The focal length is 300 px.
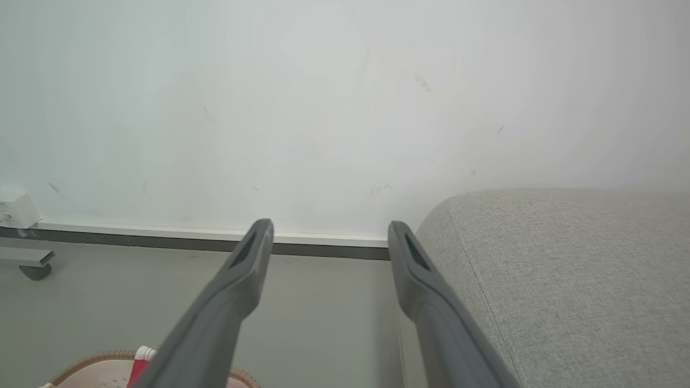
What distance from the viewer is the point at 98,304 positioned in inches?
24.05

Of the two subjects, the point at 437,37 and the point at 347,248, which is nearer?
the point at 437,37

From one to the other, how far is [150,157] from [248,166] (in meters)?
0.232

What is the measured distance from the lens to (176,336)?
6.1 cm

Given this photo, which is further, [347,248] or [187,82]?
[347,248]

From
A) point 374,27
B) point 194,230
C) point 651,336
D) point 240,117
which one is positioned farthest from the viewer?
point 194,230

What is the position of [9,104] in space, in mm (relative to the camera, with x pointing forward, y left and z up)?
(605, 766, 207)

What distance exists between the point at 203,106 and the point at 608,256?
2.175ft

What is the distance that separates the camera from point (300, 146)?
24.39 inches

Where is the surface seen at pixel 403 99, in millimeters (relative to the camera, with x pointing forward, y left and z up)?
(563, -110, 178)

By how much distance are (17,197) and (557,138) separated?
129.5 centimetres

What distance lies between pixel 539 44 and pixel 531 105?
0.339ft

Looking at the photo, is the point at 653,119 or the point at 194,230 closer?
the point at 653,119

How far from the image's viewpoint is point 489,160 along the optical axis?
0.612 m

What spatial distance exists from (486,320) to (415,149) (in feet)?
1.380

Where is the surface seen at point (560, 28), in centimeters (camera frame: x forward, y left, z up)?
(49.1, -35.6, 27.4)

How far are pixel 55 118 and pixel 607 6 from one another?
109.3cm

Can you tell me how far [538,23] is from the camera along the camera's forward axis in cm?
49.0

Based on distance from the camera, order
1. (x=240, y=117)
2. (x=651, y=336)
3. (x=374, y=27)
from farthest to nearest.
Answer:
(x=240, y=117) → (x=374, y=27) → (x=651, y=336)

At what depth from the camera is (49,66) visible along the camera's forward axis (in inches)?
22.11

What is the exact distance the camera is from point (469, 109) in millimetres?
566

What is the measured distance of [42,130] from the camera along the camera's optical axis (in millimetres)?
631

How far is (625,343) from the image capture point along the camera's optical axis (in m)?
0.185
